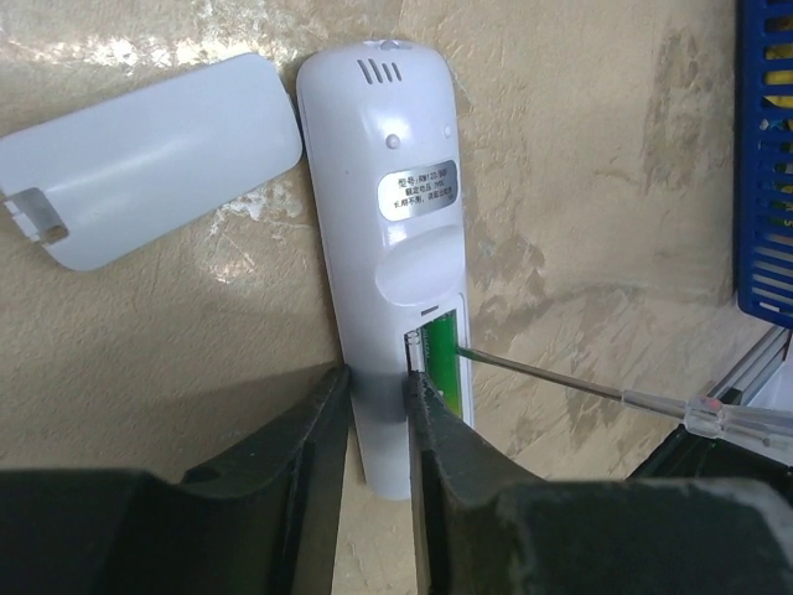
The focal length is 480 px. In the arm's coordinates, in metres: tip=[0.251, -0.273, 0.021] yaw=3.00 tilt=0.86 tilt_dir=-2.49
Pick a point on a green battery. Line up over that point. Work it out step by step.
Green battery: pixel (439, 334)
Going straight down, the gripper lands at: (377, 381)
Error right in the image ≈ 0.015 m
Error up in the image ≈ 0.015 m
Image right, in the arm's axes = (cos(yaw), sin(yaw)) = (cos(3.00), sin(3.00)) = (-0.990, 0.141)
Image up, in the arm's axes = (-sin(yaw), cos(yaw)) = (-0.141, -0.990)
Move = error right × image right + error up × image up = 0.015 × (-0.990, 0.141) + 0.015 × (-0.141, -0.990) = (-0.017, -0.013) m
Target = tip + move = (0.251, -0.273) + (-0.017, -0.013) = (0.234, -0.286) m
Distance to move = √((-0.017)² + (-0.013)²) = 0.021 m
Lined up before the move (within 0.02 m)? 0.021 ≥ 0.02, so no
